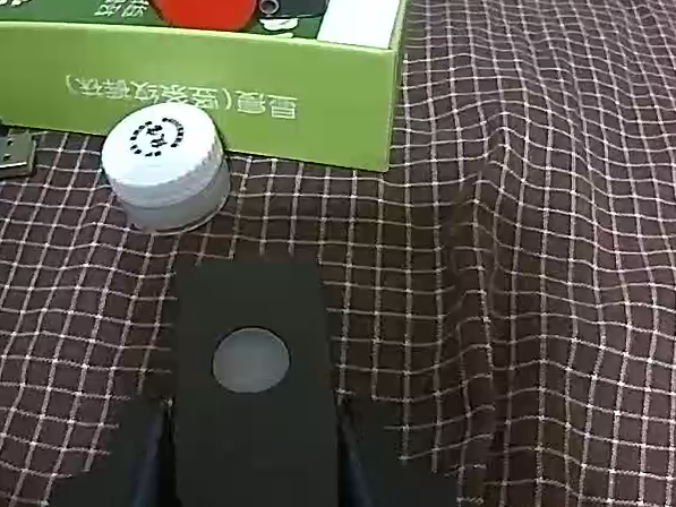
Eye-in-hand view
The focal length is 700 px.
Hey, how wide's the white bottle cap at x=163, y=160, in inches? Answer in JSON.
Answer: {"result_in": 1.0}
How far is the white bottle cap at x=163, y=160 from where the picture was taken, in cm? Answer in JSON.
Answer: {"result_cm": 14.9}
